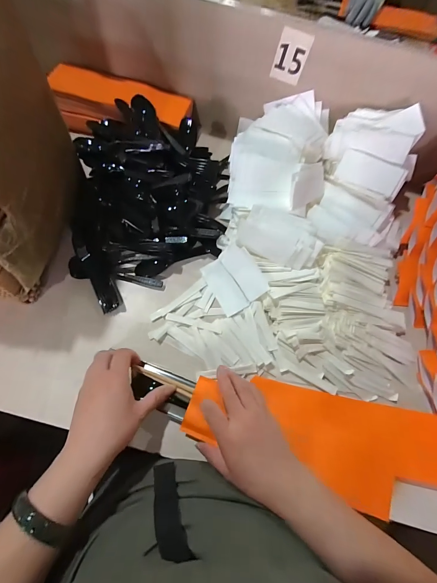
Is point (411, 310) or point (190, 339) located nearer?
point (190, 339)

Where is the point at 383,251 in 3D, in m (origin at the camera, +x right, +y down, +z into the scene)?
(0.288, -0.070, 0.473)

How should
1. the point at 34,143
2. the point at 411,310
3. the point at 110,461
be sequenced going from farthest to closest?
the point at 411,310 → the point at 34,143 → the point at 110,461

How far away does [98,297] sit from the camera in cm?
43.3

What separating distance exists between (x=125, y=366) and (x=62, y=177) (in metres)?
0.300

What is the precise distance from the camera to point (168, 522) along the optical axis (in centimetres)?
26.5

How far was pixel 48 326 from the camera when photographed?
41.1 cm

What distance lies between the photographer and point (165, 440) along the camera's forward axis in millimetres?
379

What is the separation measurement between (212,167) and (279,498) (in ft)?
1.746

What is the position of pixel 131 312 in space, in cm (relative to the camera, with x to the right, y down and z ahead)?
(-14.1, 3.4, 44.0)

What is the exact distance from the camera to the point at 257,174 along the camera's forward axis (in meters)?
0.450

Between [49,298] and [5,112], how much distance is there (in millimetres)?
245

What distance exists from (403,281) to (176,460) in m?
0.477

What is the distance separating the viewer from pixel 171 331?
0.425 meters

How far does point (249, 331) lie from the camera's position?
0.438 meters

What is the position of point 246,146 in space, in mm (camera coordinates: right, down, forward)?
(47, -243, 456)

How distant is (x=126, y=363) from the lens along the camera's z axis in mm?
352

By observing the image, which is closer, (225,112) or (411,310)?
(411,310)

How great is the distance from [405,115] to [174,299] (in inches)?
18.58

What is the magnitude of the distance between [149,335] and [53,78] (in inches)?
20.71

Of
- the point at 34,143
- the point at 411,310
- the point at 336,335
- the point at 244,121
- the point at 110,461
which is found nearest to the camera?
the point at 110,461

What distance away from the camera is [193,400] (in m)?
0.374

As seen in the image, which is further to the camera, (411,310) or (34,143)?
(411,310)
